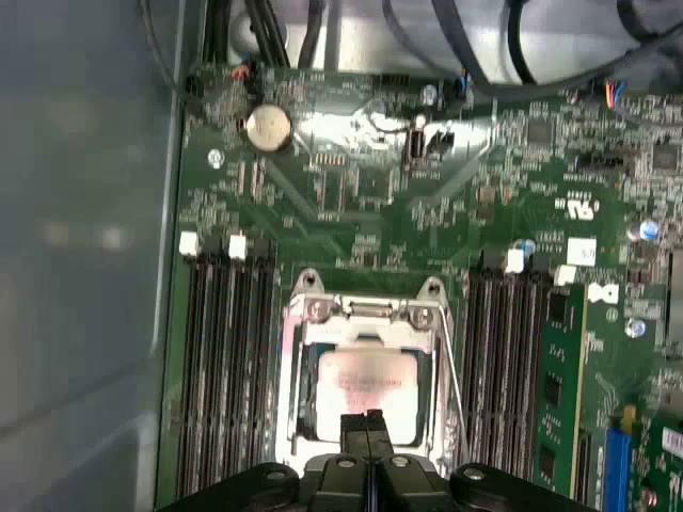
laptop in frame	0.
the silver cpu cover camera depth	18.2cm.
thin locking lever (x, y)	(455, 376)
